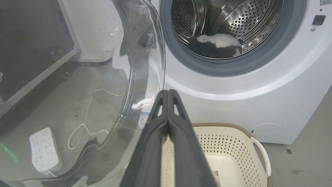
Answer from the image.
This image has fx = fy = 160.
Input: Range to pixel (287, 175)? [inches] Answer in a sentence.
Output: Seen from the camera, pixel (287, 175) lies at a depth of 21.3 in.
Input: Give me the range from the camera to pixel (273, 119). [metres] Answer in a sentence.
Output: Pixel (273, 119) sits 0.529 m from the camera.
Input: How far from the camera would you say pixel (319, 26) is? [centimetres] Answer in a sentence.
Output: Along the camera's viewing axis, pixel (319, 26) is 34.3 cm out.
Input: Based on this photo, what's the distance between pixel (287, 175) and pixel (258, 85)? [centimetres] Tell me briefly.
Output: Straight-line distance, pixel (287, 175) to pixel (258, 85): 34.7 cm.
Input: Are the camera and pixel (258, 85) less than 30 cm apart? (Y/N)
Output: N
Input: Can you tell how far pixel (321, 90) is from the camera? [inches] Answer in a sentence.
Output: Along the camera's viewing axis, pixel (321, 90) is 16.7 in out.
